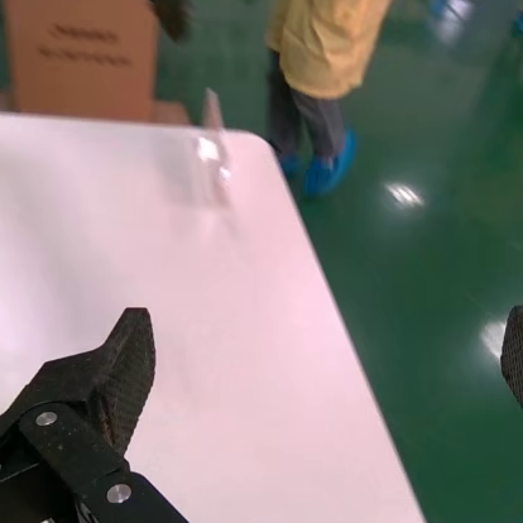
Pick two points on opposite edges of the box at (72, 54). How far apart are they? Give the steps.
True size ≈ 36.2 cm
Endpoints: (9, 54), (156, 54)
Size in the image = 156 − 9 = 147 px
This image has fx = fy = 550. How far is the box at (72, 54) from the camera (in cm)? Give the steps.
Depth = focal length × true size ÷ size in the image = 550 × 36.2 ÷ 147 = 135.4 cm
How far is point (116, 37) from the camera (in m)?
1.415
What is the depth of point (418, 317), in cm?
180.2
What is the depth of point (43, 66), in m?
1.422
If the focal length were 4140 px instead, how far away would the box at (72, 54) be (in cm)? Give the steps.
Depth = focal length × true size ÷ size in the image = 4140 × 36.2 ÷ 147 = 1019.5 cm
